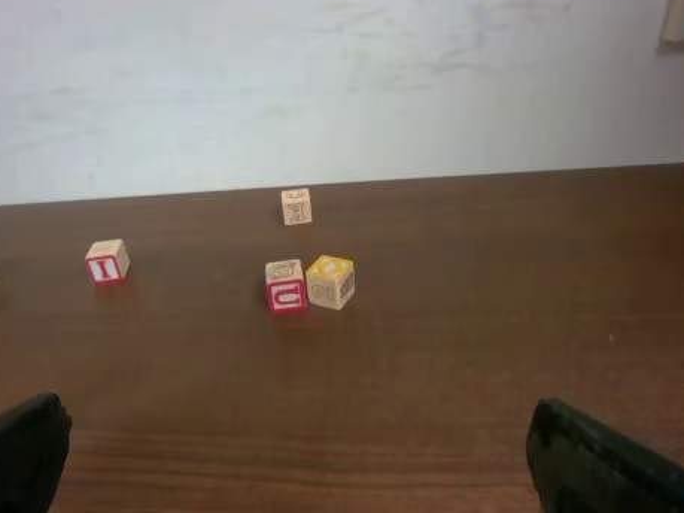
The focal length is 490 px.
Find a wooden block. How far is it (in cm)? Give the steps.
Location: (331, 275)
Opposite edges: (330, 257), (330, 307)
Span in pixels = 307 - 257 = 50 px
Actual span ~ 4.2 cm
Depth = focal length * actual span / span in pixels = 490 * 4.2 / 50 = 41.2 cm
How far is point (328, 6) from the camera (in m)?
0.52
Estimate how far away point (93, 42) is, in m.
0.56
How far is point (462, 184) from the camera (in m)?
0.59
